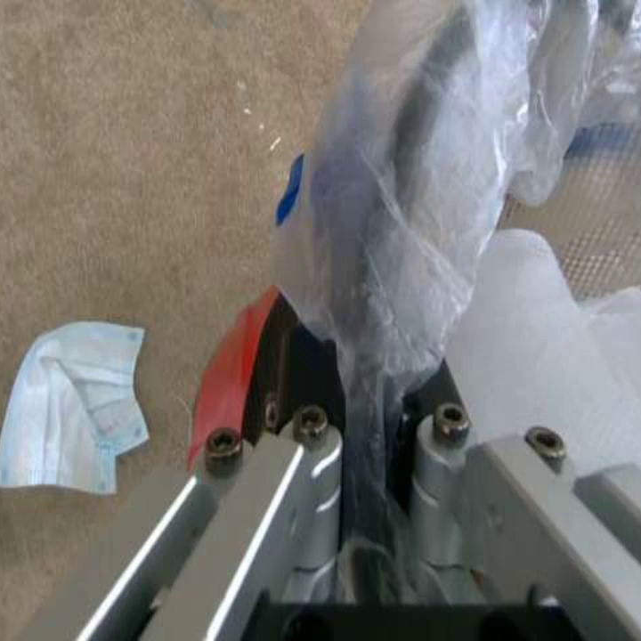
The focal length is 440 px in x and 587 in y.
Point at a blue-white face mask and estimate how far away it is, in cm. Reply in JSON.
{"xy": [73, 417], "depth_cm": 36.0}
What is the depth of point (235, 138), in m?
0.474
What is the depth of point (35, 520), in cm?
36.4
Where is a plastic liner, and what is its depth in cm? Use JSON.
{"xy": [462, 101], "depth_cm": 9.5}
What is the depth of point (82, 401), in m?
0.384
